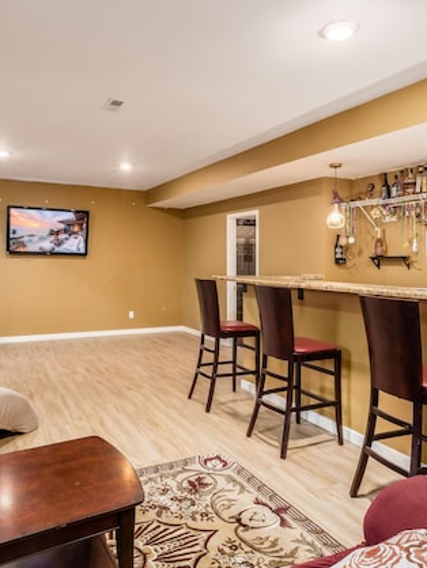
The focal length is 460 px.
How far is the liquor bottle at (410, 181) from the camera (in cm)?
437.5
